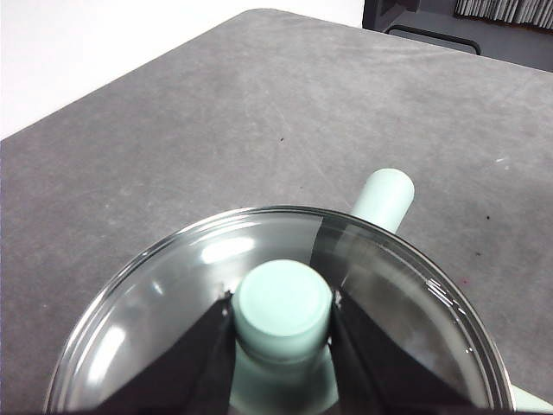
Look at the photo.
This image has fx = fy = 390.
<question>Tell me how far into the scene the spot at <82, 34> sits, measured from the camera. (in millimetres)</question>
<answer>Somewhere near 516 mm.</answer>
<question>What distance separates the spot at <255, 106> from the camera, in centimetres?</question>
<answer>Around 54.0 cm.</answer>
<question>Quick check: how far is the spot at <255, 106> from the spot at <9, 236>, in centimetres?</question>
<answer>They're about 32.3 cm apart.</answer>
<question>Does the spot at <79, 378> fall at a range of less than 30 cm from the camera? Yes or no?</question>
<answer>Yes.</answer>
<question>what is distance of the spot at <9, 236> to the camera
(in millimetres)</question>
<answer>Depth: 372 mm.</answer>
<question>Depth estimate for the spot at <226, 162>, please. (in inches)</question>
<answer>17.9 in, roughly.</answer>
